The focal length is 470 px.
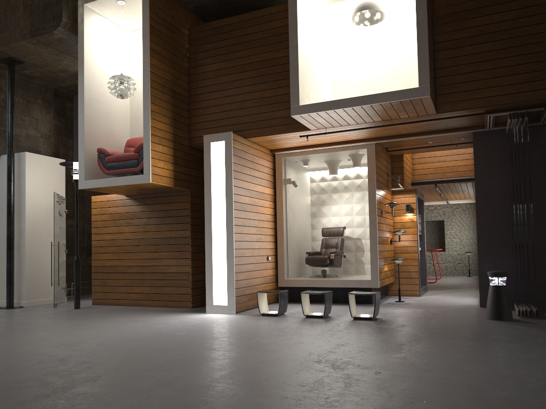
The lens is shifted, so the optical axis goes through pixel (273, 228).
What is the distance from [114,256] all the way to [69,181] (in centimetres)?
334

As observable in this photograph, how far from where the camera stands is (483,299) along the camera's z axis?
8.06 m

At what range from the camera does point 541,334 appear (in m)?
5.51

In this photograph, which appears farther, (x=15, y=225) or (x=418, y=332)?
(x=15, y=225)

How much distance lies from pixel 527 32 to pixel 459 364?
507 cm

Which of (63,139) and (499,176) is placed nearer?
(499,176)

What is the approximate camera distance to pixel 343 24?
8.60 m

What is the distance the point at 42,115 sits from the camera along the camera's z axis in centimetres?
1110

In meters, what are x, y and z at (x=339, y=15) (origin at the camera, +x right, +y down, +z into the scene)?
(1.22, -3.90, 8.64)

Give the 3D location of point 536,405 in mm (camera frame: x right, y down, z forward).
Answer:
(1726, 1163, 3092)

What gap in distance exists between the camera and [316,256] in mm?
9830

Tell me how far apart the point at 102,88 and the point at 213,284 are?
14.2 ft

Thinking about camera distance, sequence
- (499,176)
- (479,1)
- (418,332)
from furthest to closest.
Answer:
1. (499,176)
2. (479,1)
3. (418,332)

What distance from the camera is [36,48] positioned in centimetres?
916

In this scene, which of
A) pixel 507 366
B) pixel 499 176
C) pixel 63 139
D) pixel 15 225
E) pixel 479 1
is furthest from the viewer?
pixel 63 139

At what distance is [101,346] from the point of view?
5382mm

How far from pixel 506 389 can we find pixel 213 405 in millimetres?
2128

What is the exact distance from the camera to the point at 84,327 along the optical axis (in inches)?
267

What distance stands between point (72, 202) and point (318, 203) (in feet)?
20.1

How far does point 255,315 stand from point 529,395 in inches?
191

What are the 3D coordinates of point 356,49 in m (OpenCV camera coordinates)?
(1.50, -3.22, 8.48)

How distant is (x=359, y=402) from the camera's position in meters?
3.22
